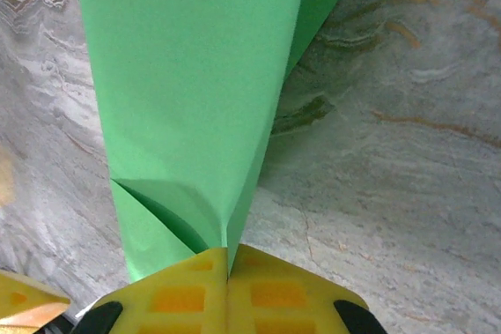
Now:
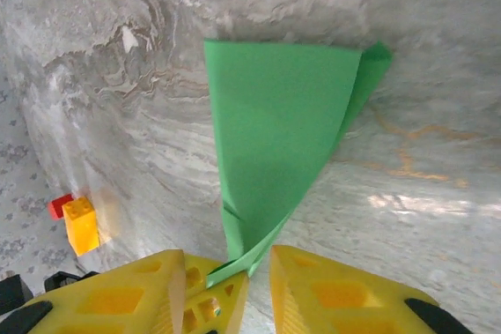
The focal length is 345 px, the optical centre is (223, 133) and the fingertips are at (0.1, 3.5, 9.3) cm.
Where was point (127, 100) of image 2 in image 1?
[21, 15]
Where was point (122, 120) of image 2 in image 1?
[15, 45]
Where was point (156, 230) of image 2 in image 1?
[62, 202]
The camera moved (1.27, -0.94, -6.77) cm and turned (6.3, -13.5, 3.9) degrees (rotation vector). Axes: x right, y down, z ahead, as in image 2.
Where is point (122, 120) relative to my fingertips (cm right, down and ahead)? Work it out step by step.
In image 1: (15, 45)
Lens distortion: small
With the camera's turn undone = (15, 45) rotated by (-6.3, 13.5, -3.9) degrees = (113, 101)
Parallax in y = 101 - 120 = -19 px
Pixels from centre = 101 - 133 = -32 px
Depth = (focal length × move down - pixels from centre × move ahead) / parallax = (345 × (-0.94) - (-32) × (-6.77)) / (-19) = (-324.3 - 216.64) / (-19) = -540.94 / (-19) = 28.5 cm
Right of the camera = (x - centre x) × depth / focal length = (122 - 223) × 28.5 / 345 = -8.3 cm
Down from the camera = (y - centre y) × depth / focal length = (120 - 133) × 28.5 / 345 = -1.1 cm
Offset = (right, down, depth) - fingertips = (-8.3, -1.1, 28.5) - (0.1, 3.5, 9.3) = (-8.4, -4.6, 19.2) cm
Would closing now pinch that exact spot? no
